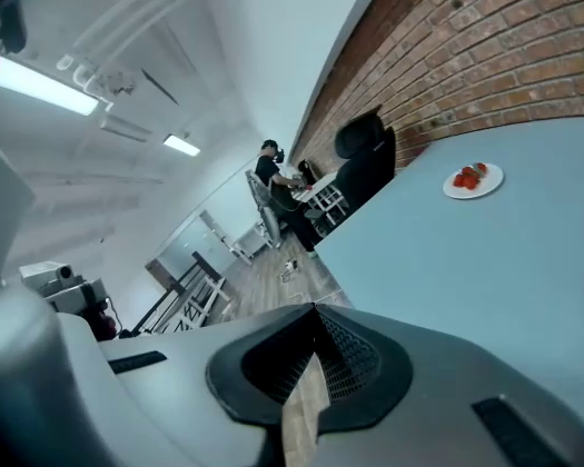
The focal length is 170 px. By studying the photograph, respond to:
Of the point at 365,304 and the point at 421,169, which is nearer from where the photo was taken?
the point at 365,304

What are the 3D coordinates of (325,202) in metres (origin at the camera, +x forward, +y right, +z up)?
(1.762, 0.356, 0.329)

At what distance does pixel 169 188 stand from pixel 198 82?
8.971 ft

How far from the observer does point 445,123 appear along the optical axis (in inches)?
18.14

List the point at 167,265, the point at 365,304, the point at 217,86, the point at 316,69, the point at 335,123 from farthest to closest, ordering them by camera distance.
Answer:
the point at 167,265, the point at 217,86, the point at 335,123, the point at 316,69, the point at 365,304

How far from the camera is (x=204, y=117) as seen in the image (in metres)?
2.518

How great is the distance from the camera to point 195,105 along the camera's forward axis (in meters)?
2.099

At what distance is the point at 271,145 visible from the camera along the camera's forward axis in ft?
5.733

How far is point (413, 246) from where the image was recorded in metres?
0.296

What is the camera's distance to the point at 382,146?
25.45 inches

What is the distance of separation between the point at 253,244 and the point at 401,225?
3.990 m

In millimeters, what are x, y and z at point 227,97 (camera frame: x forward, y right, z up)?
(2416, -1228, 2384)

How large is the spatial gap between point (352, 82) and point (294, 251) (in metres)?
2.402

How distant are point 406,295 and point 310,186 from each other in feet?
6.302

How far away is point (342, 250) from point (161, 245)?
4993mm

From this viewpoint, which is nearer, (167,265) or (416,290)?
(416,290)

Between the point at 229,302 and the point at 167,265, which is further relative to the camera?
the point at 167,265

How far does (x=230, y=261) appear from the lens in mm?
4651

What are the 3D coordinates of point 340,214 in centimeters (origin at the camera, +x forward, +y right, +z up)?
(242.4, 72.8, 28.8)

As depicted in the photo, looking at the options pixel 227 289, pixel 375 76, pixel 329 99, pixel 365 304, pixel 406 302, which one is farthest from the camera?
pixel 227 289

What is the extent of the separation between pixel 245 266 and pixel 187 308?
162.2 cm

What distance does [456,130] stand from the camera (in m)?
0.433

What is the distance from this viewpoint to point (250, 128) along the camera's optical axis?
3.623 m
